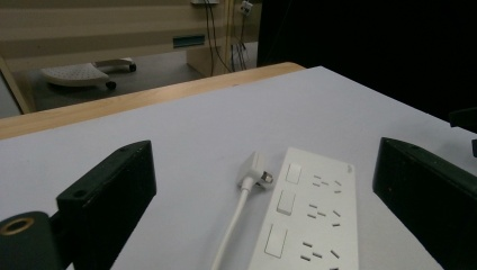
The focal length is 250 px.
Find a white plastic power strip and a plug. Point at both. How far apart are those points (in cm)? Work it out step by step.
White plastic power strip: pixel (307, 240), depth ≈ 21.3 cm
Plug: pixel (253, 177), depth ≈ 26.7 cm
Difference in the image plane ≈ 6.4 cm
Depth difference = 26.7 - 21.3 = 5.4 cm
Total distance = √(difference in the image plane² + depth difference²) = √(6.4² + 5.4²) = 8.4 cm
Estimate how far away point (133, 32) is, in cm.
129.5
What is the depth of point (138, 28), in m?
1.300
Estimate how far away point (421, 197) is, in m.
0.075
